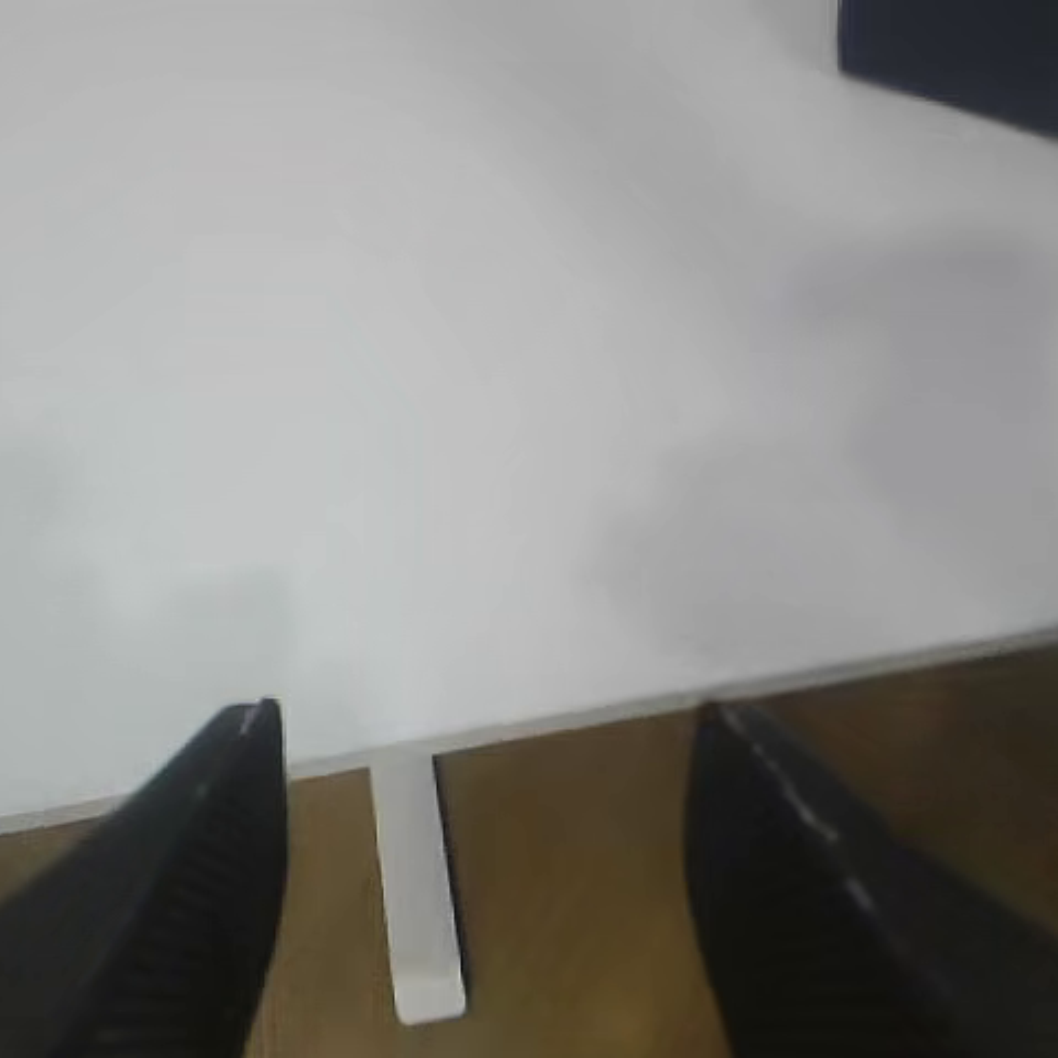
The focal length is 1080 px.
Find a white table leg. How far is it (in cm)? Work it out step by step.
Pixel: (417, 893)
Edge pixels: (384, 890), (450, 882)
Size in the image = √((450 - 384)² + (890 - 882)²) = 66 px
Physical size ≈ 6.1 cm
Distance from the camera = focal length · physical size / size in the image = 1080 · 6.1 / 66 = 99.8 cm
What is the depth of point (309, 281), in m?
0.396
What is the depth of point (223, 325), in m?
0.391
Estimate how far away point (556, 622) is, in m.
0.330
